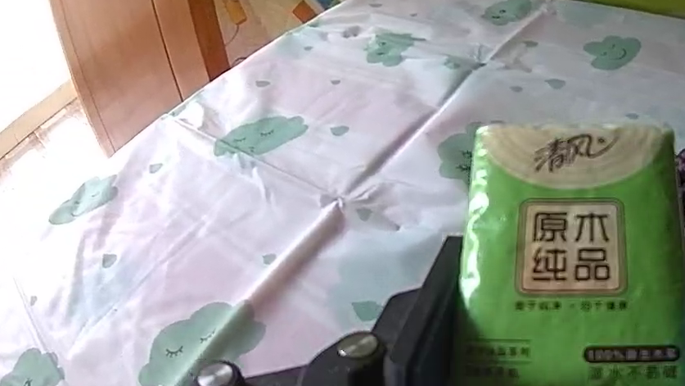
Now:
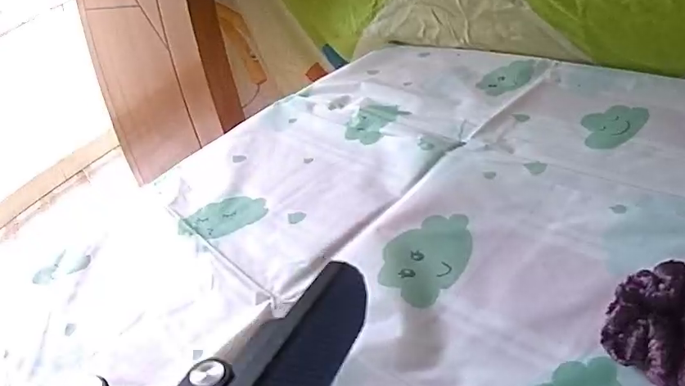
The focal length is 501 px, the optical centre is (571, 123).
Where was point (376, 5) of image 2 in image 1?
out of view
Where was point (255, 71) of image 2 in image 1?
[235, 12]
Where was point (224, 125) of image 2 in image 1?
[209, 66]
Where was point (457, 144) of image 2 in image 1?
[479, 64]
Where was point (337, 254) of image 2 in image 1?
[393, 157]
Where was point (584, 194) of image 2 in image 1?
[601, 104]
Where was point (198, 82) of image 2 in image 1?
[182, 23]
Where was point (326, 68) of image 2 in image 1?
[314, 5]
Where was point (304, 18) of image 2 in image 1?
out of view
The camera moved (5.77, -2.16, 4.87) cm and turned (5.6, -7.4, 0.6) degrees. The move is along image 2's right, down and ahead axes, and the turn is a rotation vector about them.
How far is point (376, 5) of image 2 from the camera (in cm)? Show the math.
Match in image 1: out of view, so can't triangulate
Estimated depth: about 50.5 cm
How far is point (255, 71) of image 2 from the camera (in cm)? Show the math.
Match in image 1: (235, 12)
Lens distortion: too large to triangulate
Estimated depth: about 67.4 cm
